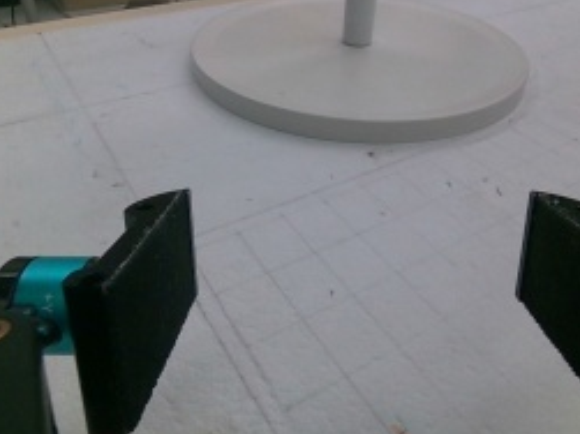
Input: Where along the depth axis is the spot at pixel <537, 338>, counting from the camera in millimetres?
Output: 156 mm
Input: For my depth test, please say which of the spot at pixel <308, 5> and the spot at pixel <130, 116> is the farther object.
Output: the spot at pixel <308, 5>
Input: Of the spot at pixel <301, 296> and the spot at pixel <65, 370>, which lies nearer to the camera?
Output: the spot at pixel <65, 370>
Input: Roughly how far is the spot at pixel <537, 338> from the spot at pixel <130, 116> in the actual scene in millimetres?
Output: 215 mm
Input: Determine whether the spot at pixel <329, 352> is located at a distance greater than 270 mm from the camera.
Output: no
